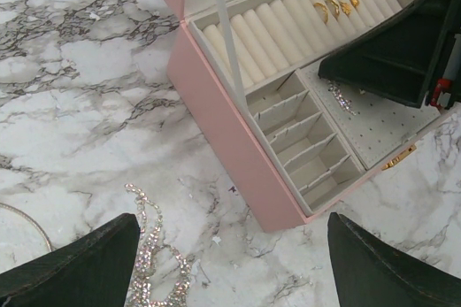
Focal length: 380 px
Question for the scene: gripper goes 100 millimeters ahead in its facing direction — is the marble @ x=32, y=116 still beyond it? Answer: yep
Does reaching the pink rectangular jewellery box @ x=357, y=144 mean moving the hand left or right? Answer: right
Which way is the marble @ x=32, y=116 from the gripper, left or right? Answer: left
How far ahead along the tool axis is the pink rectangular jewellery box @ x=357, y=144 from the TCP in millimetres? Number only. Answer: 130
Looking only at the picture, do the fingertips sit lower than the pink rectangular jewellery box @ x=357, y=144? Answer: yep
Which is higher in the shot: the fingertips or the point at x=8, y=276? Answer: the fingertips
